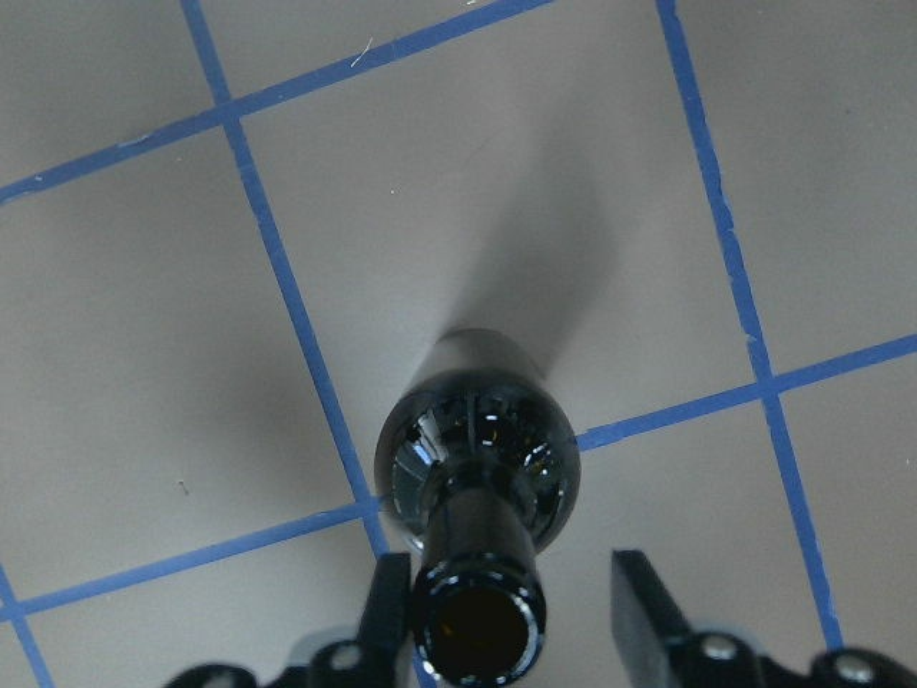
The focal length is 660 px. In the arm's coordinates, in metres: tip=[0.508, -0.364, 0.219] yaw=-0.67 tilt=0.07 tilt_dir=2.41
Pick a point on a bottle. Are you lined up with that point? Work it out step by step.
Bottle: pixel (476, 450)
Where the gripper would land: (511, 588)
Gap right in the image ≈ -0.011 m
Gap up in the image ≈ 0.021 m
Image right, in the arm's axes = (cos(yaw), sin(yaw)) = (cos(-0.67), sin(-0.67)) = (0.784, -0.621)
Image up, in the arm's axes = (-sin(yaw), cos(yaw)) = (0.621, 0.784)
Move = gap right × image right + gap up × image up = -0.011 × (0.784, -0.621) + 0.021 × (0.621, 0.784) = (0.004, 0.023) m
Goal = tip + move = (0.508, -0.364) + (0.004, 0.023) = (0.512, -0.341) m
Length of the move = √(0.004² + 0.023²) = 0.023 m
Lined up (within 0.02 m)? 0.023 ≥ 0.02, so no
